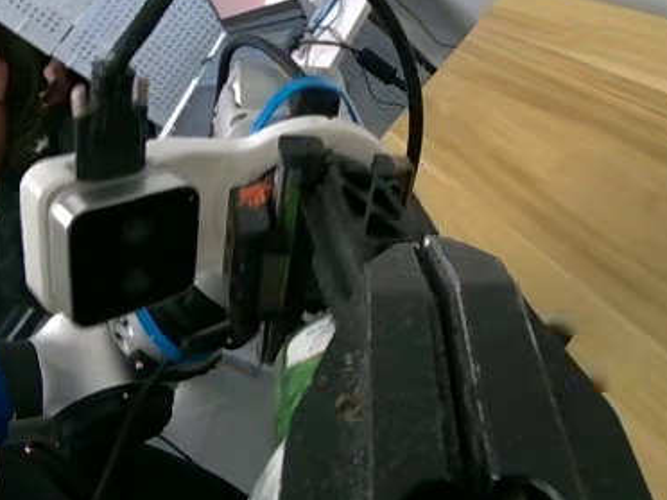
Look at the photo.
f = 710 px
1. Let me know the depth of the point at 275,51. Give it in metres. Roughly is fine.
Roughly 0.29 metres from the viewpoint.
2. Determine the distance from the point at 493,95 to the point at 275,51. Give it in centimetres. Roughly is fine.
Looks like 34 centimetres.
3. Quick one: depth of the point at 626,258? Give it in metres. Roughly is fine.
Looks like 0.41 metres.
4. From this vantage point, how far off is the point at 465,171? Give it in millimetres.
Roughly 558 millimetres.
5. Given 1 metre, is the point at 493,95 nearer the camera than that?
yes
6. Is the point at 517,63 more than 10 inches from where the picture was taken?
yes
